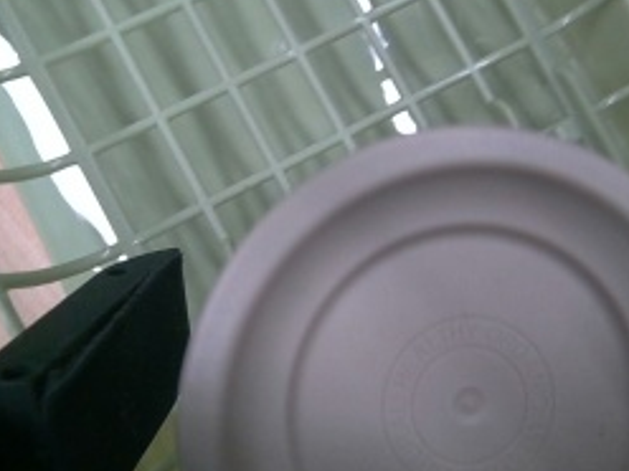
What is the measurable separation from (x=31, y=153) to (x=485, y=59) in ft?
0.521

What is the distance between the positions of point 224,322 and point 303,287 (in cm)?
1.1

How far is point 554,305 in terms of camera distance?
0.074m

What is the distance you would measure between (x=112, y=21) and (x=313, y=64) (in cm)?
6.4

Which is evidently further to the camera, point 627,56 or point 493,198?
point 627,56

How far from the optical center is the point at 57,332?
0.072 meters

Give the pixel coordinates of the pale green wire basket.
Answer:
[229, 67]

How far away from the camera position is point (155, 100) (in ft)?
0.645

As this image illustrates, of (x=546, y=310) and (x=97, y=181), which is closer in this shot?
(x=546, y=310)

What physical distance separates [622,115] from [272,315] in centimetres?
16.1

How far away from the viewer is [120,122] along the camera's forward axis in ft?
0.650

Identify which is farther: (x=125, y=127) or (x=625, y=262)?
(x=125, y=127)

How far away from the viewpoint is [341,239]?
0.252 ft

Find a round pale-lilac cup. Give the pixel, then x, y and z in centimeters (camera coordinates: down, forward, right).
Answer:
[465, 345], at (1.5, 7.4, 2.1)

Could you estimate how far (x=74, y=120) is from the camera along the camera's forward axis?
19.9 centimetres

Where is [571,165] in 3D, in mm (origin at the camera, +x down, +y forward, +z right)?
(-10, 74, 37)

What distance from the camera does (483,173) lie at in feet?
0.247

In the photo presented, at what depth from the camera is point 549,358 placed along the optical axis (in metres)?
0.073

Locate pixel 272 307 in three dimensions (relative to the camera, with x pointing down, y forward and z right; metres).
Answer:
(0.010, 0.076, -0.005)
